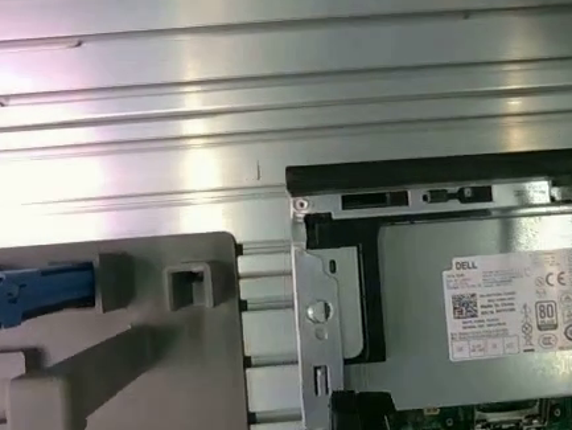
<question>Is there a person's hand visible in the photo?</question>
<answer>No, there is no hand in view.</answer>
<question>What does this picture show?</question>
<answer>A metal computer part with a white printed label sits on a ridged metallic surface, next to a grey plastic piece with a blue part on it.</answer>
<question>Tell which is farther away: pixel 304,179 or pixel 254,16.</question>
<answer>Pixel 254,16</answer>
<question>What is the distance between the camera and the blue strip at 11,293, in centimetres? Round it.</question>
<answer>25 centimetres</answer>
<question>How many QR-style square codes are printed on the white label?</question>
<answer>One code</answer>
<question>Estimate the distance from the camera to pixel 408,12. [centimetres] Round it.</question>
<answer>38 centimetres</answer>
